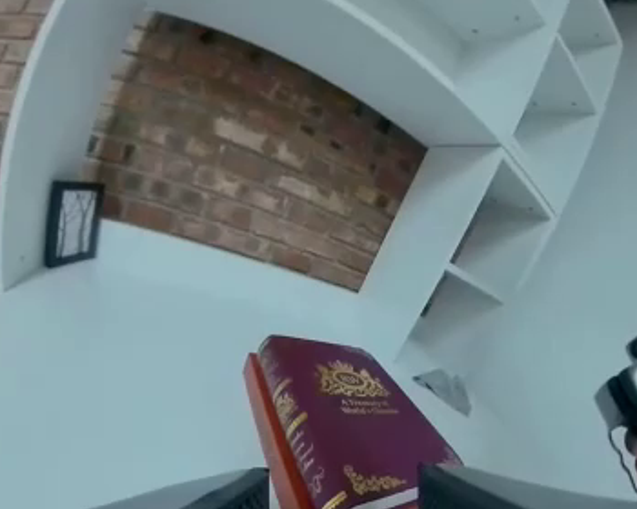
Estimate the distance from the camera to the spot at (208,266). Answer: 0.589 m
Seen from the camera, which is farther off, the spot at (397,157) or the spot at (548,473)? Answer: The spot at (397,157)
I'd like the distance from the camera to the spot at (530,153). Answer: 0.645 m
Next, the distance between the spot at (273,331) and the spot at (208,266). Answer: 0.220 m
